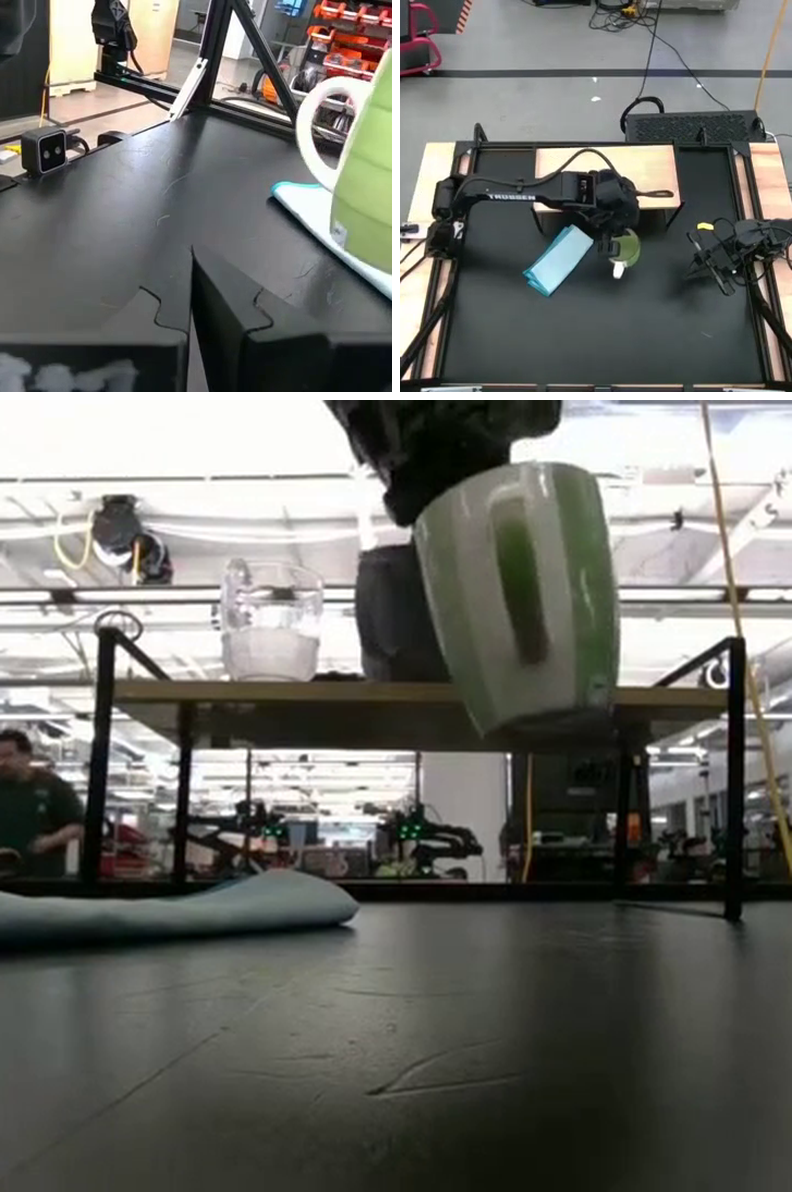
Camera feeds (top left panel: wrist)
> How much distance separates the camera from the spot at pixel <345, 63>? Measure in centimeters.
About 217 cm.
> Now determine: the spot at pixel <70, 77> or the spot at pixel <174, 234>, which is farther from the camera?
The spot at pixel <70, 77>.
> Can you tell me which is farther away, the spot at pixel <337, 24> or the spot at pixel <67, 64>?
The spot at pixel <67, 64>.
